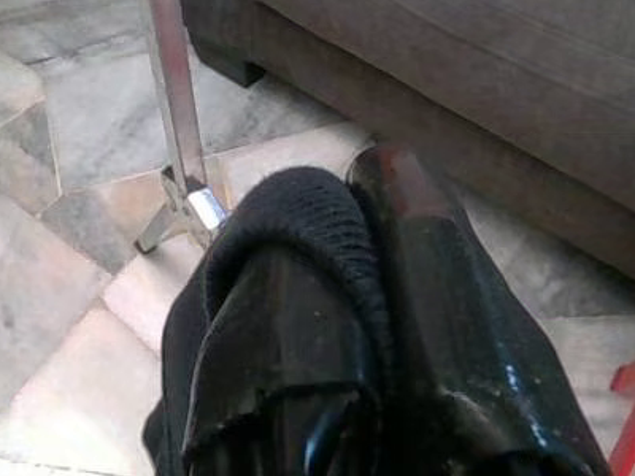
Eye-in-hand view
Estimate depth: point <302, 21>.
~31.8 in
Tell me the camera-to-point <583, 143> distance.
~26.1 in
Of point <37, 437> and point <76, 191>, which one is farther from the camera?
point <76, 191>
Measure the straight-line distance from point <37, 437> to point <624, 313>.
~29.6 in
